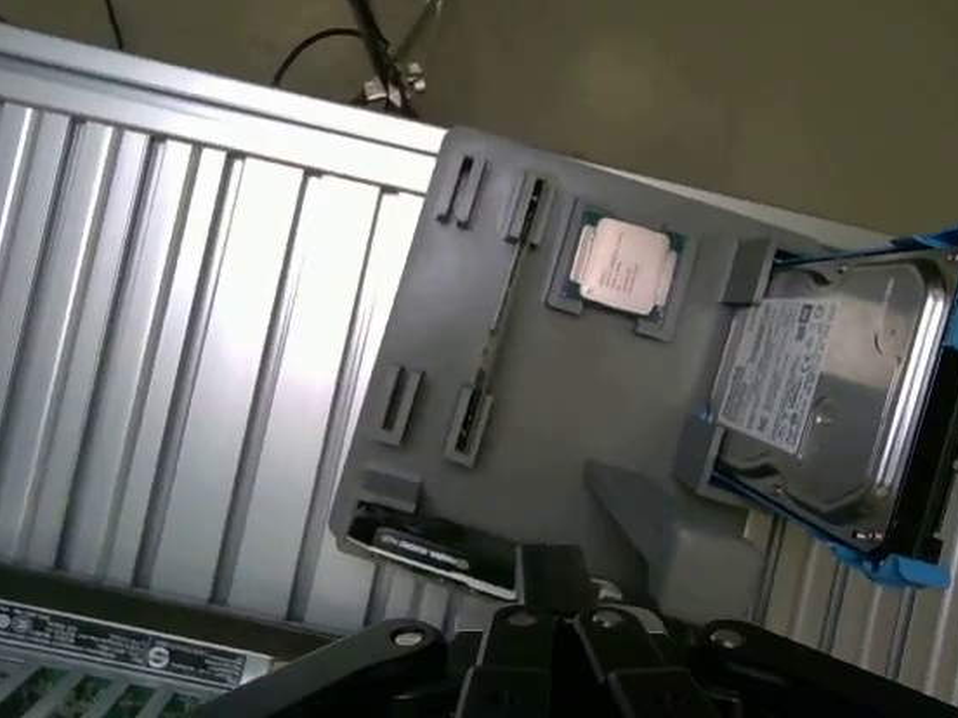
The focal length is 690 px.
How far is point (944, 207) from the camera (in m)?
1.264
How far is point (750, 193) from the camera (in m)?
1.238
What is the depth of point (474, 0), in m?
1.198
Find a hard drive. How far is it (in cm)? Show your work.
Position in the image: (846, 406)
Edges: (810, 523), (889, 254)
Size in the image = √((889 - 810)² + (523 - 254)²) = 280 px
Physical size ≈ 10.0 cm
Distance = focal length · physical size / size in the image = 690 · 10.0 / 280 = 24.6 cm
